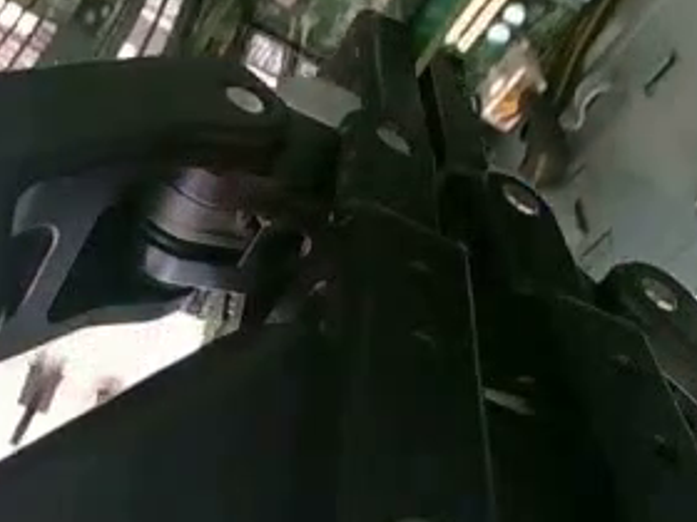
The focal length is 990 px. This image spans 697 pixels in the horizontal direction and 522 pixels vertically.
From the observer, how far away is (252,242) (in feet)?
0.38

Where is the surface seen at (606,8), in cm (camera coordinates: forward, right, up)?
(34.4, 9.2, 9.0)

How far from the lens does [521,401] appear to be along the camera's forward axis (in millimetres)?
102

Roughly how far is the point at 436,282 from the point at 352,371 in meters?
0.02

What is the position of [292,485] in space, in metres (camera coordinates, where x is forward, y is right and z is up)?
(0.077, -0.004, -0.017)

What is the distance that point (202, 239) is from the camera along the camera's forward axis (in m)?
0.12

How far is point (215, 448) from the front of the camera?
7.7cm

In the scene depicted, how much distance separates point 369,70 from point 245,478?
0.282ft

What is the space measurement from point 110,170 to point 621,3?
281 mm

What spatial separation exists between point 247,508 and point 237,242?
48mm

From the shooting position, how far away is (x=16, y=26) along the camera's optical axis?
0.31 meters

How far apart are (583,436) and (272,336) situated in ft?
0.10

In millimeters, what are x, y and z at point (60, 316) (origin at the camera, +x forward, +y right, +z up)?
(103, -30, -6)

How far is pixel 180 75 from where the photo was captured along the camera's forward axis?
11.3 cm

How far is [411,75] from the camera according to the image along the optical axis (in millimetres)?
150

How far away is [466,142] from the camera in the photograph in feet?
0.47

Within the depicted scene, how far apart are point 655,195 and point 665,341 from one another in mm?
163

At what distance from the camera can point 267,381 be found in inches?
3.33
